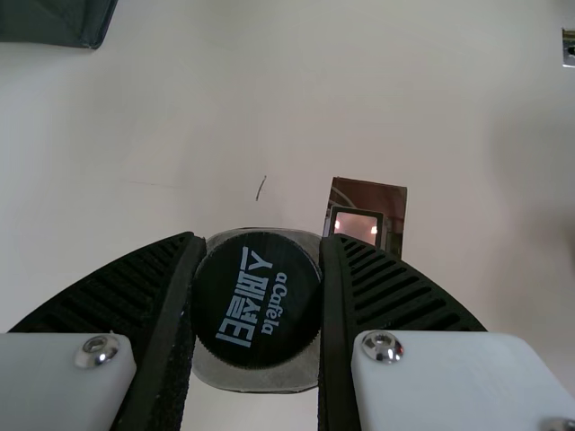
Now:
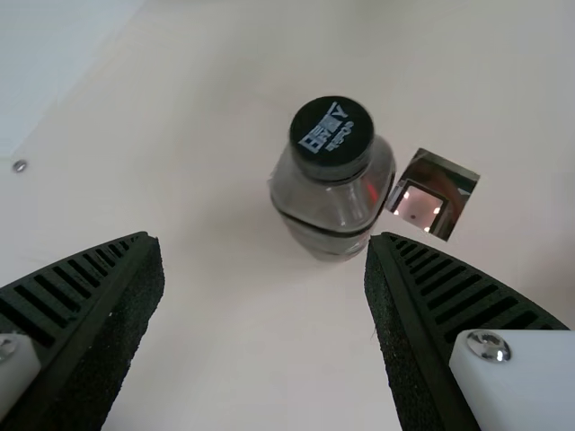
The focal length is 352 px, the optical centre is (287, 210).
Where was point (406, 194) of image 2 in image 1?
[336, 223]
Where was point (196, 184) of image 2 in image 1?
hidden
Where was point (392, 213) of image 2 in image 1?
hidden
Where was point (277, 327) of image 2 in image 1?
out of view
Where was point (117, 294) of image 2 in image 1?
on the gripper
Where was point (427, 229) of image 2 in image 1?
hidden
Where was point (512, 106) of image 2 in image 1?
[412, 87]
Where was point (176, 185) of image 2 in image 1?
hidden
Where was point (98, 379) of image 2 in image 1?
on the gripper
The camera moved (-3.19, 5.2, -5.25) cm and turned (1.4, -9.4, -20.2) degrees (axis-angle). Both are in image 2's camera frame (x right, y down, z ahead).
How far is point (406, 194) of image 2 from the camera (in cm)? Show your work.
In image 1: (336, 223)
Lens distortion: small
With the camera's turn undone = (336, 223) rotated by (-1.4, 9.4, 20.2) degrees = (386, 259)
Disparity in y = 259 - 194 = 65 px
Pixels from centre = 259 - 210 = 49 px
Depth = (focal length * move down - pixels from centre * move ahead) / disparity = (352 * 5.2 - 49 * (-5.25)) / 65 = (1830.4 - (-257.25)) / 65 = 2087.65 / 65 = 32.1 cm
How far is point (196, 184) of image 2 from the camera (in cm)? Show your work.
In image 1: hidden, so can't triangulate
Depth by eye ≈ 34.1 cm
